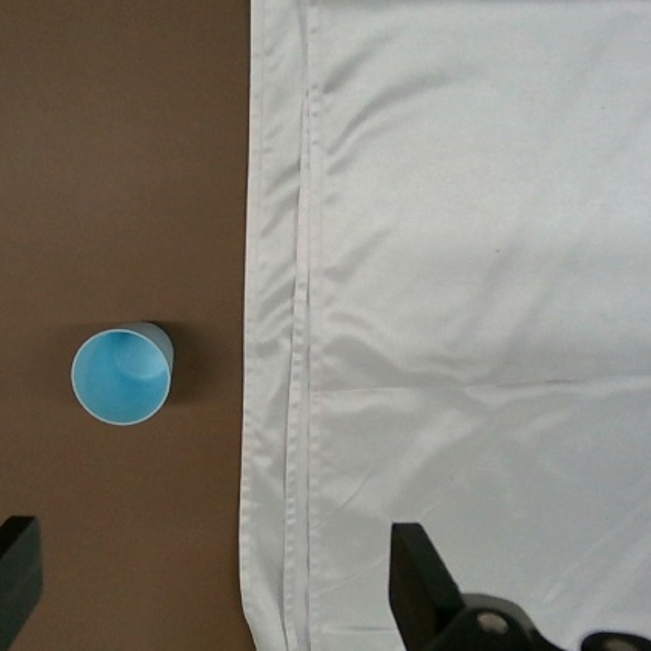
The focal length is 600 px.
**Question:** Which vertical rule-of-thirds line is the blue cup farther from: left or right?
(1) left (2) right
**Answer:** 2

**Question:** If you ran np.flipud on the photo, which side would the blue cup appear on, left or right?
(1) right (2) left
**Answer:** 2

